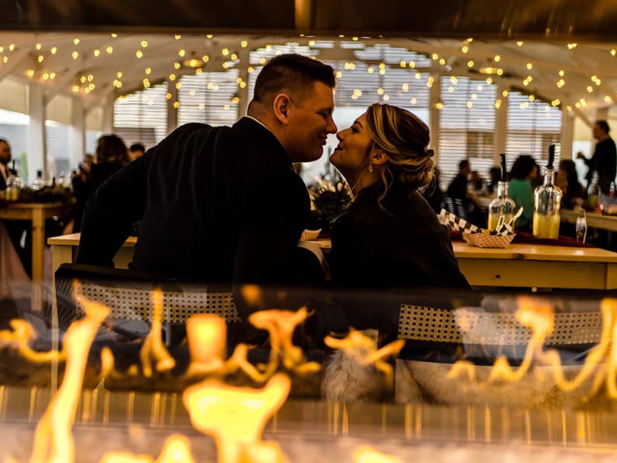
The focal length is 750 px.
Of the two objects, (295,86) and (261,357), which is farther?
(295,86)

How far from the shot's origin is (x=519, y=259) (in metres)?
2.81

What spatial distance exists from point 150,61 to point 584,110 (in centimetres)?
1016

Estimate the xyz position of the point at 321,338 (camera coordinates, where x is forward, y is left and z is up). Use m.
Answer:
(1.07, -0.02, -0.15)

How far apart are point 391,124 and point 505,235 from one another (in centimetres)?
102

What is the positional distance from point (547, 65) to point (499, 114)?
15.7ft

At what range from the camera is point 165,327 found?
47.5 inches

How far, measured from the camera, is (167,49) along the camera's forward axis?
15023 millimetres

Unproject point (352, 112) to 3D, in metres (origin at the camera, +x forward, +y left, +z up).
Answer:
(17.46, -1.03, 2.78)

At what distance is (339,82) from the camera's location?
16.6 meters

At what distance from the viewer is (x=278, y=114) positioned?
178cm

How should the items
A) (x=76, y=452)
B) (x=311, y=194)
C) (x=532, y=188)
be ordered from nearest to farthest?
(x=76, y=452) → (x=311, y=194) → (x=532, y=188)

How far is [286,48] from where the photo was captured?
584 inches

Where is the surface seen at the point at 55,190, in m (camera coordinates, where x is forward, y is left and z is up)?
(6.49, 2.19, 0.35)

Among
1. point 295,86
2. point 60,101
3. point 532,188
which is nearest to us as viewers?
point 295,86

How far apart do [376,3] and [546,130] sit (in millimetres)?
17567

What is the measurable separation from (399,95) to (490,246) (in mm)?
14567

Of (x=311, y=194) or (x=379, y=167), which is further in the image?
(x=311, y=194)

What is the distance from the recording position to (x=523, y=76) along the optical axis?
55.2 ft

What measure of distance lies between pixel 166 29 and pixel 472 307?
64 centimetres

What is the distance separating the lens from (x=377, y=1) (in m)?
1.11

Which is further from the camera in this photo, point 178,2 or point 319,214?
point 319,214

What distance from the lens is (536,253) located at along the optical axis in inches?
110
